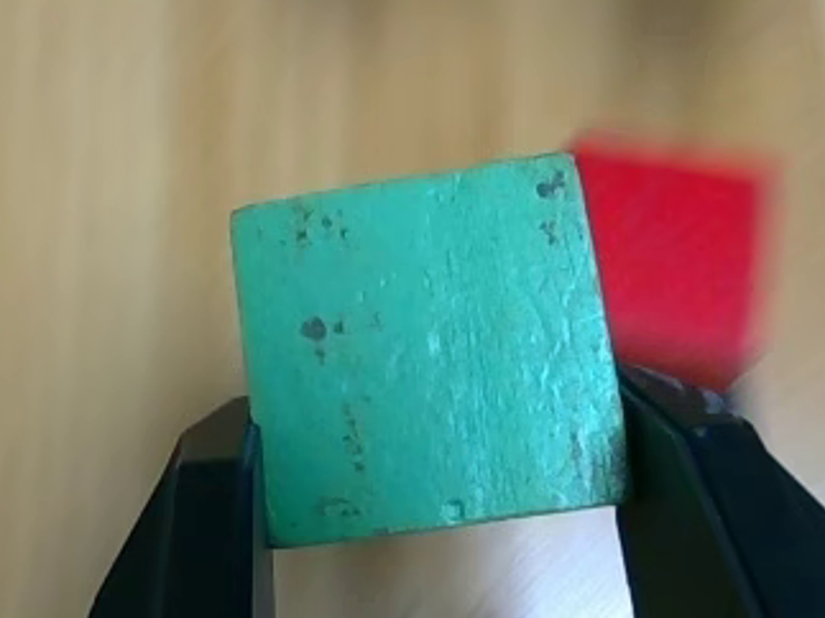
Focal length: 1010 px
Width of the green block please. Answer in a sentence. To grasp the green block, the gripper must open about 42 mm.
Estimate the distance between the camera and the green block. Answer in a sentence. The camera is separated from the green block by 118 mm.
